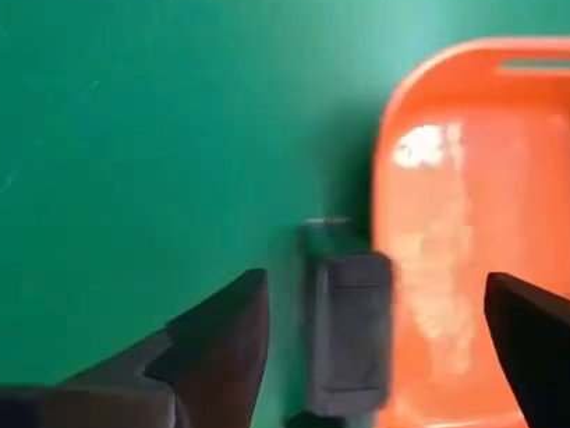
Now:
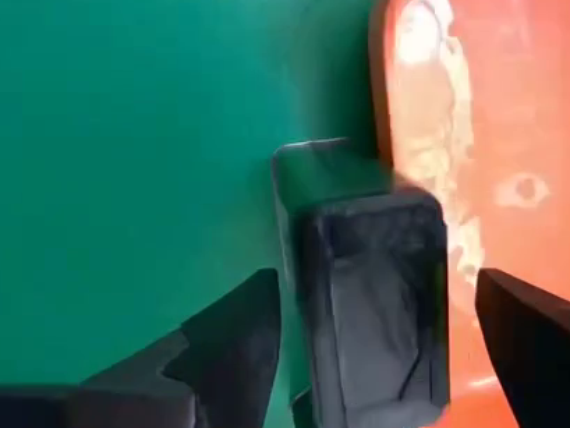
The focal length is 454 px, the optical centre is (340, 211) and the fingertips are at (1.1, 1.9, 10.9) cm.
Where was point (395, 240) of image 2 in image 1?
[369, 283]
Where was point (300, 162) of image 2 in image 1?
[315, 231]
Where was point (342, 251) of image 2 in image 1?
[336, 285]
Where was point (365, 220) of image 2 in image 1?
[351, 268]
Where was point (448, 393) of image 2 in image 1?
[388, 390]
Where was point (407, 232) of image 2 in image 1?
[377, 279]
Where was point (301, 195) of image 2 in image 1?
[313, 250]
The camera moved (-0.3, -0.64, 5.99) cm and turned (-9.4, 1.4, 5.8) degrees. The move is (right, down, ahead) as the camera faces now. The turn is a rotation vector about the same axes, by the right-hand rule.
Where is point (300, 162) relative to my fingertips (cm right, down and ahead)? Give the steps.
Same point in image 1: (315, 231)
Lens distortion: small
Without the rotation = (315, 231) rotated by (9.4, -1.4, -5.8) degrees = (302, 159)
Shift in y = 159 - 162 = -3 px, too small to triangulate
Depth by eye ≈ 14.3 cm
Right of the camera = (x - centre x) * depth / focal length = (300 - 340) * 14.3 / 454 = -1.3 cm
Down from the camera = (y - centre y) * depth / focal length = (162 - 211) * 14.3 / 454 = -1.5 cm
Offset = (right, down, depth) - fingertips = (-1.3, -1.5, 14.3) - (1.1, 1.9, 10.9) = (-2.4, -3.4, 3.4) cm
Between the fingers? no
